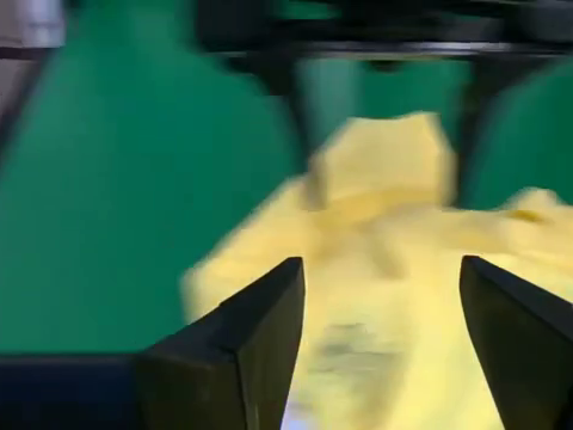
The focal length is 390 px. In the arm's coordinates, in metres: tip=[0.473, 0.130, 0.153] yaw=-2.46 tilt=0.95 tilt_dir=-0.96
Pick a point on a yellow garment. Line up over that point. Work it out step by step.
Yellow garment: at (389, 375)
Spot straight below the gripper: (348, 359)
Offset right in the picture ≈ 0.019 m
Offset up in the picture ≈ -0.008 m
Picture right, in the arm's axes = (cos(yaw), sin(yaw)) = (cos(-2.46), sin(-2.46)) = (-0.777, -0.630)
Picture up, in the arm's axes = (-sin(yaw), cos(yaw)) = (0.630, -0.777)
Move = offset right * picture right + offset up * picture up = 0.019 * (-0.777, -0.630) + (-0.008) * (0.630, -0.777) = (-0.020, -0.006) m
Target = tip + move = (0.473, 0.130) + (-0.020, -0.006) = (0.453, 0.124) m
Distance to move = sqrt((-0.020)^2 + (-0.006)^2) = 0.021 m
Lined up to begin with (within 0.02 m)? 0.021 >= 0.02, so no
